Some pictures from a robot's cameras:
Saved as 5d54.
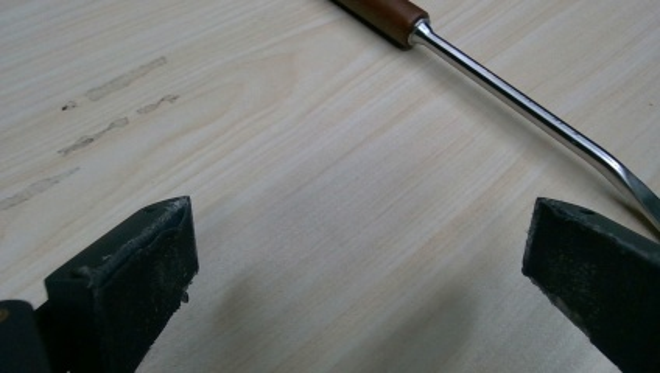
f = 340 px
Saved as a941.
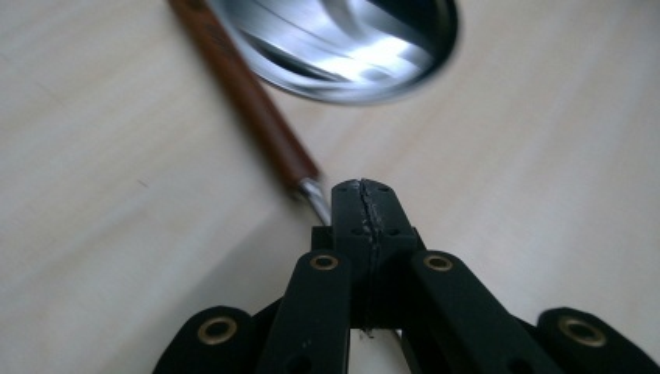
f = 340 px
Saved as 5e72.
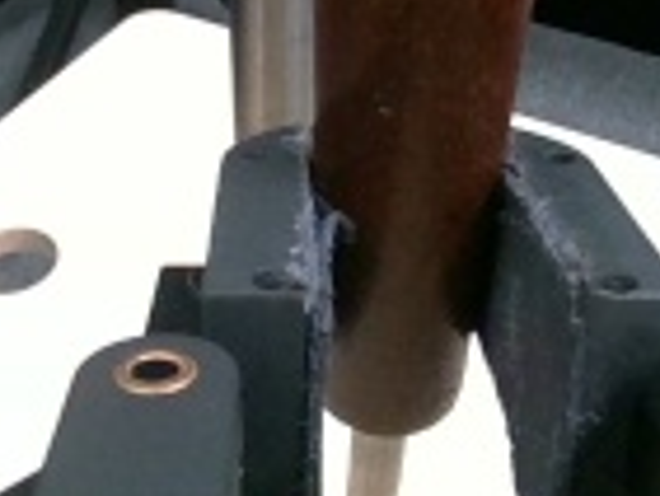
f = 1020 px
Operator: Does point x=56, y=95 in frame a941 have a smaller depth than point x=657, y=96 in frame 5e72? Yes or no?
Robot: yes
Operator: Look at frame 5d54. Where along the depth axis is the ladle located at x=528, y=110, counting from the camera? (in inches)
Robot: 5.6 inches
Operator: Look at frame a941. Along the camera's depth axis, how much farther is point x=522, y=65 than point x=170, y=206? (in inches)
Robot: 2.3 inches
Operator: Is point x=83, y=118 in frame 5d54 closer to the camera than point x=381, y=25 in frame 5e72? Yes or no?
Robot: no
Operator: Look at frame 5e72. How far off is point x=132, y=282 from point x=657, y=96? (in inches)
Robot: 54.4 inches
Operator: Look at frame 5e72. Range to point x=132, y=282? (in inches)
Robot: 21.6 inches
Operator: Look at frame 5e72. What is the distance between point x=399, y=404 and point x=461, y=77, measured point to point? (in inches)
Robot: 1.7 inches
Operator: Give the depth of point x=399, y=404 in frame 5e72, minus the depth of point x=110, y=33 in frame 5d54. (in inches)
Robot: -2.8 inches
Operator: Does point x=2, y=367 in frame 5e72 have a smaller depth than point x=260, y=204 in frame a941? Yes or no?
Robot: no
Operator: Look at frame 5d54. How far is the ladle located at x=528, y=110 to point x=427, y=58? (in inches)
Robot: 2.2 inches
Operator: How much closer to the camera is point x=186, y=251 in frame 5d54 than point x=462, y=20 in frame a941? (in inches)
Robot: 4.9 inches
